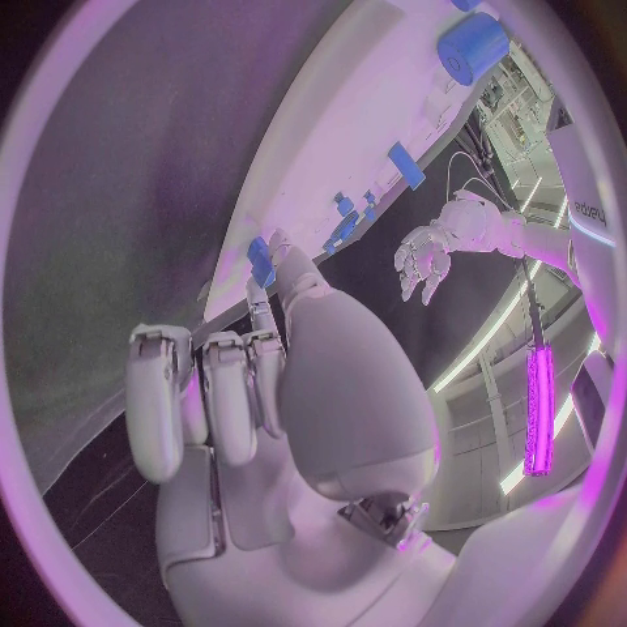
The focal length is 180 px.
[request] Camera-to-spot at pixel [392, 315] range? (in cm) A rough figure will do. Say it as you would aloud.
[reply] One hundred fourteen centimetres
[request] Which object lies further away from the lens, the spot at pixel [455, 277] or the spot at pixel [218, 234]?
[reply] The spot at pixel [455, 277]
[request] What's the distance to the spot at pixel [319, 239] from the camera position? (in cm) A rough figure will do. Say it as you would aloud.
[reply] Twenty-five centimetres
[request] I wonder if the spot at pixel [404, 160] is further away from the camera than the spot at pixel [406, 349].
[reply] No
[request] What distance separates the spot at pixel [319, 239] from the spot at pixel [455, 316]? (in cm) A rough figure will do. Say it as you would aloud.
[reply] One hundred thirty-four centimetres
[request] The spot at pixel [404, 160] to the spot at pixel [406, 349], how far? (in cm) A rough figure will do. Say it as you would aloud.
[reply] One hundred thirty centimetres
[request] The spot at pixel [455, 316]: more than 60 centimetres from the lens or not?
[reply] Yes
